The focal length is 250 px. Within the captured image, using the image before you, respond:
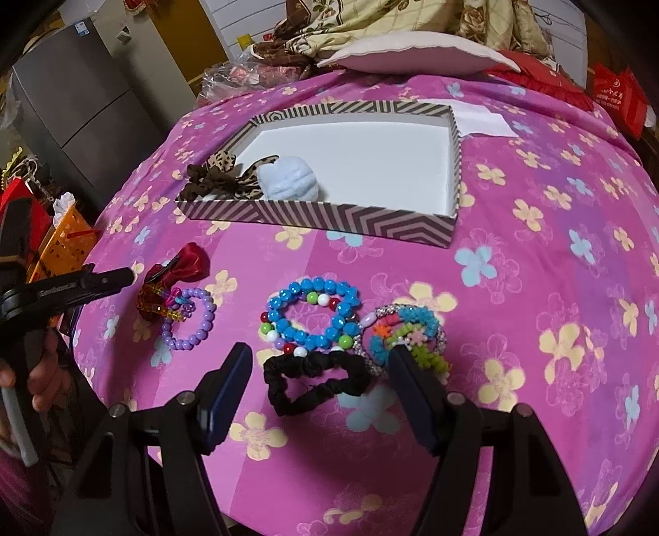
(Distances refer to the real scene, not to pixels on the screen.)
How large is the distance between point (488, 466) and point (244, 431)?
0.173m

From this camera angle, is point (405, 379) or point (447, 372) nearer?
point (405, 379)

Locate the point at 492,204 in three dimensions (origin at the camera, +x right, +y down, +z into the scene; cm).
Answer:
(16.9, -7.5, 19.3)

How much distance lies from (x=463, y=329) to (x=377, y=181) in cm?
17.1

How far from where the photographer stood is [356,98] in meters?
0.376

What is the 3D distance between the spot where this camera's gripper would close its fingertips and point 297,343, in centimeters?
5.3

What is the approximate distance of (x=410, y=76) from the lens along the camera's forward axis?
0.399 m

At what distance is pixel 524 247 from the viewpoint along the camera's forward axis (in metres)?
0.164

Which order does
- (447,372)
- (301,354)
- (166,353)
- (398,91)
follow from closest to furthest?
1. (447,372)
2. (301,354)
3. (166,353)
4. (398,91)

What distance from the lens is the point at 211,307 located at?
0.712ft

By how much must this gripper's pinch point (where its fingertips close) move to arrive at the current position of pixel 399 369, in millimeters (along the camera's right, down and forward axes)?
(34, 1, -30)

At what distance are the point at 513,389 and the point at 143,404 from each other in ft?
1.051

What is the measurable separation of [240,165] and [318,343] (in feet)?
1.019

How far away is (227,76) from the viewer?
683mm

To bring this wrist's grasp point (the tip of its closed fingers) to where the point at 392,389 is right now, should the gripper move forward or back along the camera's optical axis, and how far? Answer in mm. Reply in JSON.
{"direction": "forward", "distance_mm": 19}

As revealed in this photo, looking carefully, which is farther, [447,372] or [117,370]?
[117,370]

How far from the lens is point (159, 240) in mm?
317

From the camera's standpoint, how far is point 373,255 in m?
0.203

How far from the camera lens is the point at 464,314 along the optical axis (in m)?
0.157

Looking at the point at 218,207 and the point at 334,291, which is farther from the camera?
the point at 218,207

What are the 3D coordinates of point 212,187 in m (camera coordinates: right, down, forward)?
(-0.126, -0.112, 0.267)

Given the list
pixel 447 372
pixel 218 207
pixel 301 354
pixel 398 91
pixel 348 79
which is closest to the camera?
pixel 447 372

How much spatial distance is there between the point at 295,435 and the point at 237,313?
4.50 inches

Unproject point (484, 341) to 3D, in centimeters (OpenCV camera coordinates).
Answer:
(11.5, 4.1, 14.3)

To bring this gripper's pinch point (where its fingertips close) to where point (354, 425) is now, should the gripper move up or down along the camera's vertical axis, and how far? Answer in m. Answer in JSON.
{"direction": "down", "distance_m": 0.056}

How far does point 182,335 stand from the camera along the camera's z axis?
0.216m

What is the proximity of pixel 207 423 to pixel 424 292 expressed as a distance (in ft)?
0.530
